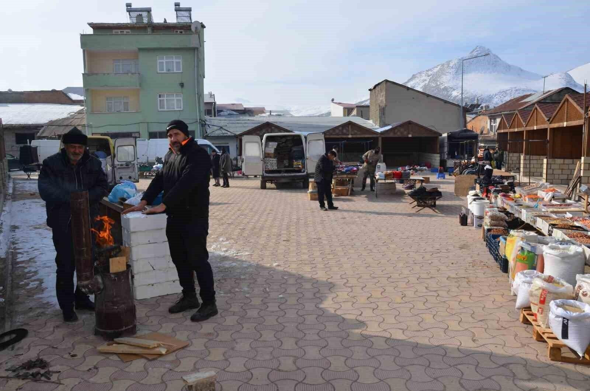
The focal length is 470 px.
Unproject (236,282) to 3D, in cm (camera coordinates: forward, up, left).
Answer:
(590, -109, 73)

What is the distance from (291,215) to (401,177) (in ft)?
15.2

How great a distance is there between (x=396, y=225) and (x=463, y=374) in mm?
6713

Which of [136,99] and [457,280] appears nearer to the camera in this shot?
[457,280]

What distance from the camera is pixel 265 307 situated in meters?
4.99

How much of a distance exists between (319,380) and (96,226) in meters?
2.83

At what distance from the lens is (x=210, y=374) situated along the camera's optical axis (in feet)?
10.5

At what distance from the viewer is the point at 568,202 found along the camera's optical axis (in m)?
7.96

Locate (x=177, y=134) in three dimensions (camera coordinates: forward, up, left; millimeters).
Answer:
(4531, 590, 1129)

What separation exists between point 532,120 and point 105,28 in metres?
32.0

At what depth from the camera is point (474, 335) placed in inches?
165

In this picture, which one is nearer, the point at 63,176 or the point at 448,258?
the point at 63,176

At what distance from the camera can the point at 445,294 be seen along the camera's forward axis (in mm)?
5359

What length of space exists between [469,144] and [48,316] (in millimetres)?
31416

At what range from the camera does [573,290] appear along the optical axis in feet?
14.0

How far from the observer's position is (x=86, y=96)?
32656mm

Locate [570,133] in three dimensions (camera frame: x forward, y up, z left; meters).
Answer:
(16.61, 2.19, -9.73)

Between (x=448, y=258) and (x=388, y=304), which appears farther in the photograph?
(x=448, y=258)

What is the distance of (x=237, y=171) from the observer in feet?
93.8

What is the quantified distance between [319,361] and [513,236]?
10.8 ft

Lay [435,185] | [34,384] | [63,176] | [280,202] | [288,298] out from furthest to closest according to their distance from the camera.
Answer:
[435,185], [280,202], [288,298], [63,176], [34,384]

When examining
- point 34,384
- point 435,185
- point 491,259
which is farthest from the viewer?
point 435,185

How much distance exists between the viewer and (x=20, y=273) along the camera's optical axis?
631 cm
